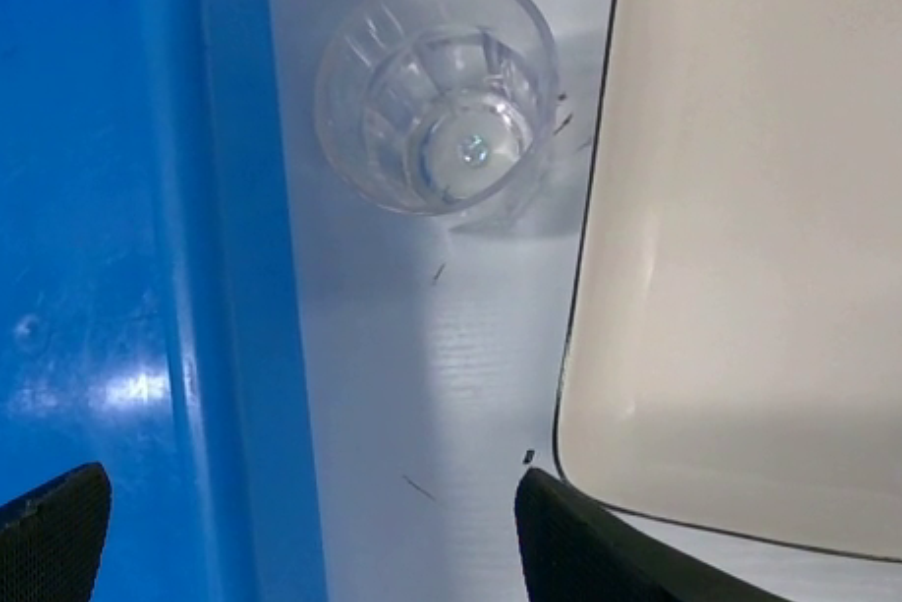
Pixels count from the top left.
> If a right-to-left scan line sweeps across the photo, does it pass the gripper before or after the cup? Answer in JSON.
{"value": "after"}
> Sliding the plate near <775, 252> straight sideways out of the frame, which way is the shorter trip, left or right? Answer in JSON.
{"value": "right"}
